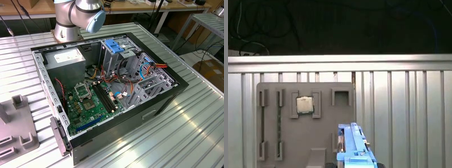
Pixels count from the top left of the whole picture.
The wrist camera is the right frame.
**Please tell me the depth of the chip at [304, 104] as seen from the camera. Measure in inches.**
I'd estimate 18.4 in.

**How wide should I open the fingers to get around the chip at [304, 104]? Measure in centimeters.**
Probably around 3.5 cm.

